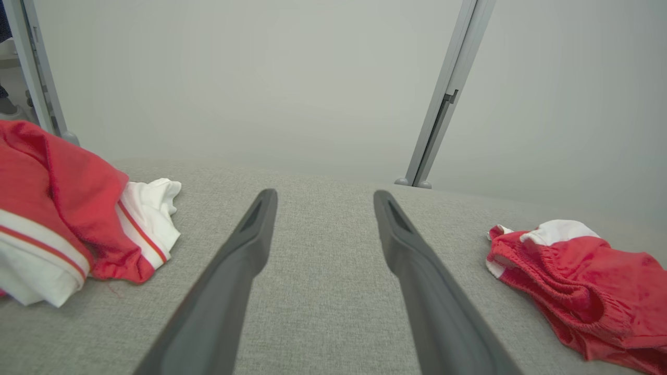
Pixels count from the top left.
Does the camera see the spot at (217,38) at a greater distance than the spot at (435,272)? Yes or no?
yes
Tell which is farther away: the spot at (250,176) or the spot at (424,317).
the spot at (250,176)
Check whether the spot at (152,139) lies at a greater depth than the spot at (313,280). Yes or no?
yes
